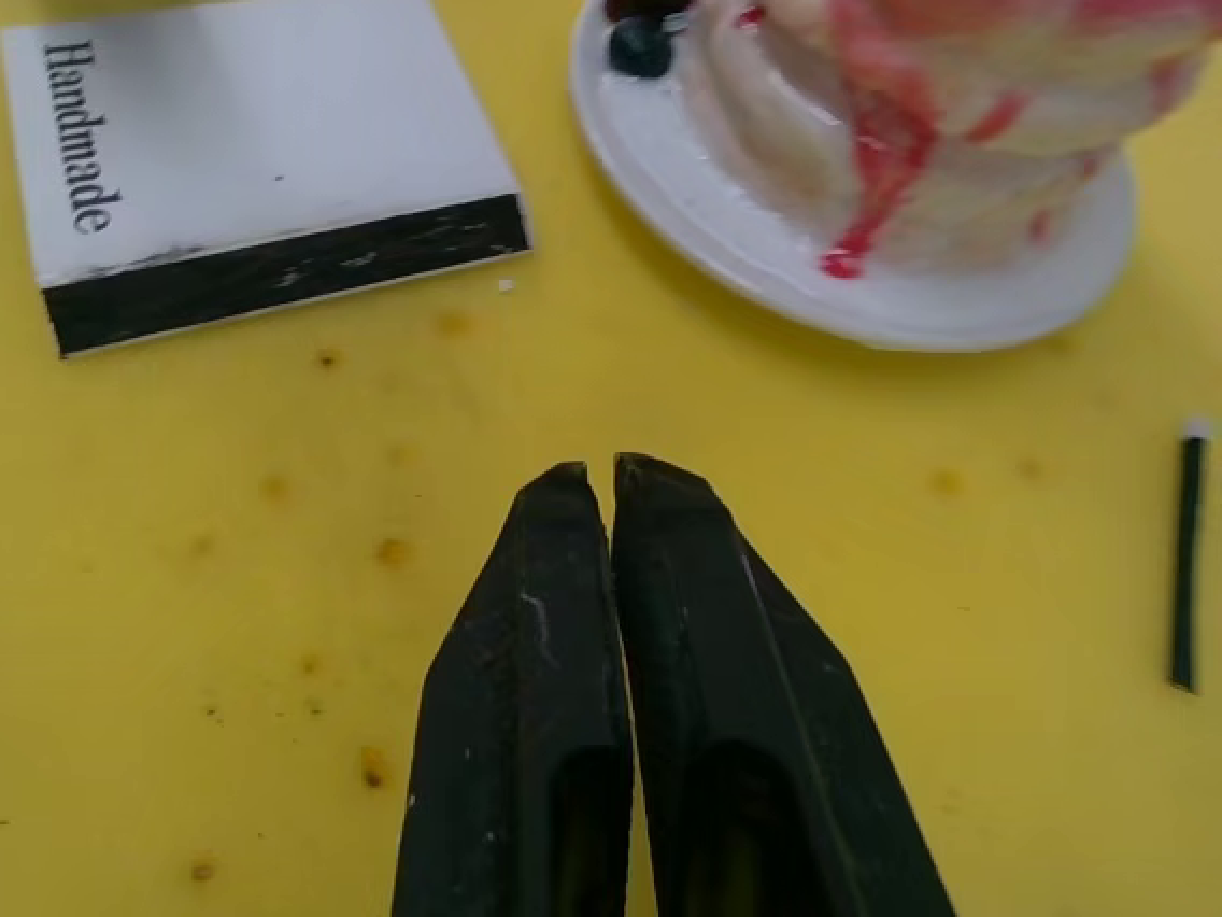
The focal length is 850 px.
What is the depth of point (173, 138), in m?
0.159
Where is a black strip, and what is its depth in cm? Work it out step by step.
Location: (177, 293)
Opposite edges: (52, 322), (522, 215)
Apparent size = sqrt((522 - 52)**2 + (322 - 215)**2) = 482 px
Actual size ~ 8.3 cm
Depth = focal length * actual size / apparent size = 850 * 8.3 / 482 = 14.6 cm
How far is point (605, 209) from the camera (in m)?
0.172
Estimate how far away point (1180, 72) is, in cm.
12.2
